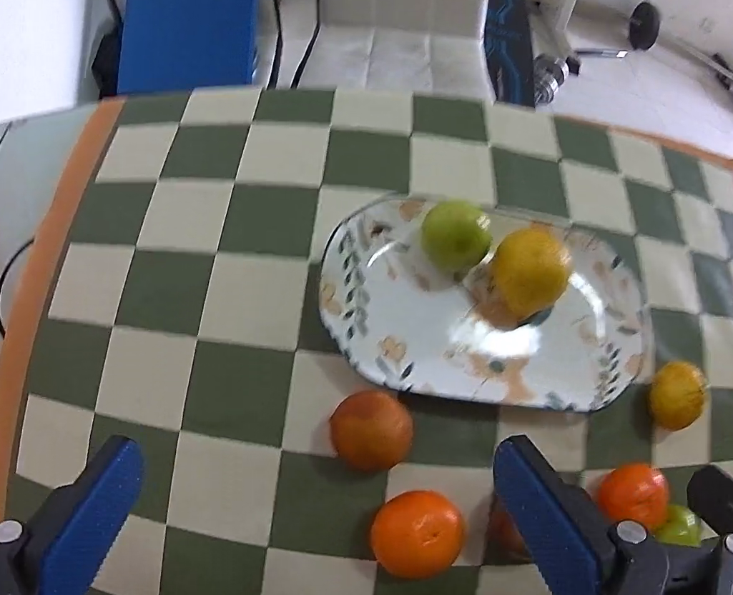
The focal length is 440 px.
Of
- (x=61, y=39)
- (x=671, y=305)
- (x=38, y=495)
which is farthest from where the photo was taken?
(x=61, y=39)

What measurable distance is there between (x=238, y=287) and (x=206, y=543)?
0.666ft

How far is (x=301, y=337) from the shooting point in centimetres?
33.0

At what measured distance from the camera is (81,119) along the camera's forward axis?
16.11 inches

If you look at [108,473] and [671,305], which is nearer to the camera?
[108,473]

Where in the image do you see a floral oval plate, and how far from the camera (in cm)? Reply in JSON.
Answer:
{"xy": [583, 341], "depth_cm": 33.3}

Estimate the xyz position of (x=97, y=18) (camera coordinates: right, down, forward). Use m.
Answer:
(-0.602, -0.671, 0.729)

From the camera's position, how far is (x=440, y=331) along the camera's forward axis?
33.0cm

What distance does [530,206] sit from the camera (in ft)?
1.268

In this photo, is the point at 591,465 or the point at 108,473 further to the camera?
the point at 591,465

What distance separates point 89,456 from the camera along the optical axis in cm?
28.3

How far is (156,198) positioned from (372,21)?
808 mm

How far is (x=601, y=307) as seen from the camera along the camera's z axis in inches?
13.52

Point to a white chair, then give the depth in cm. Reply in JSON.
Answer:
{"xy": [404, 6], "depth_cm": 86.1}

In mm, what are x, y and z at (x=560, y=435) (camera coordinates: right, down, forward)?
(156, 107, 312)

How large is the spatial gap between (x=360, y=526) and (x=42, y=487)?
0.268 metres

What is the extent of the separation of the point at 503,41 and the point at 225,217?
1.411 metres

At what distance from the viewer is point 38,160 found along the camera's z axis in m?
0.388

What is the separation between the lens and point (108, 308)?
33.0 centimetres
